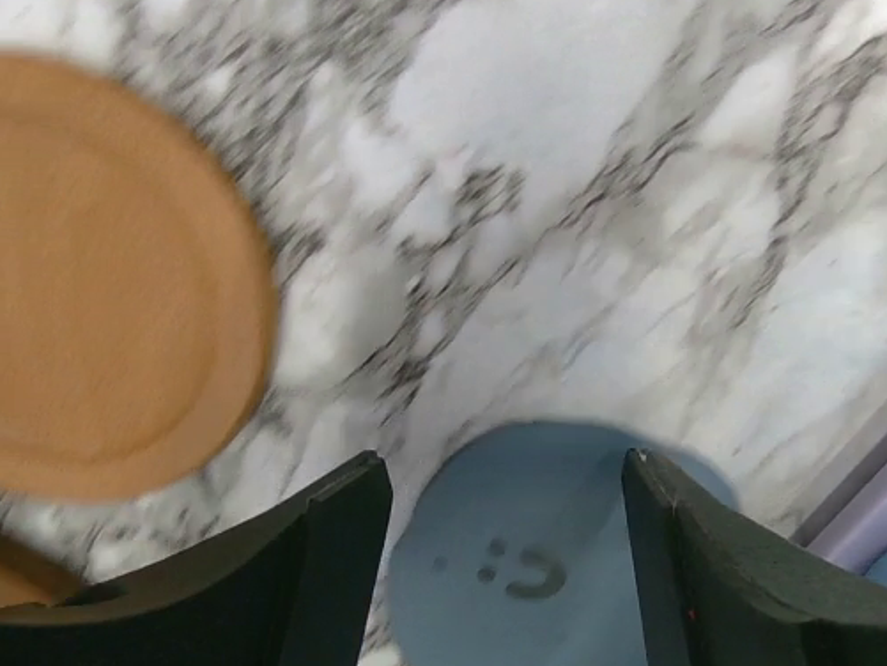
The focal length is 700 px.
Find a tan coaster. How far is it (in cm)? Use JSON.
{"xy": [121, 298], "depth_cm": 13.7}
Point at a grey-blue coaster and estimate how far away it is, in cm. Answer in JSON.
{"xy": [510, 578], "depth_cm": 17.0}
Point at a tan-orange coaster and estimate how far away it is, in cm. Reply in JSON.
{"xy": [7, 574], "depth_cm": 15.1}
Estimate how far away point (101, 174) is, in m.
0.129
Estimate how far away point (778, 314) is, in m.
0.151
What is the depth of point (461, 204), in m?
0.140
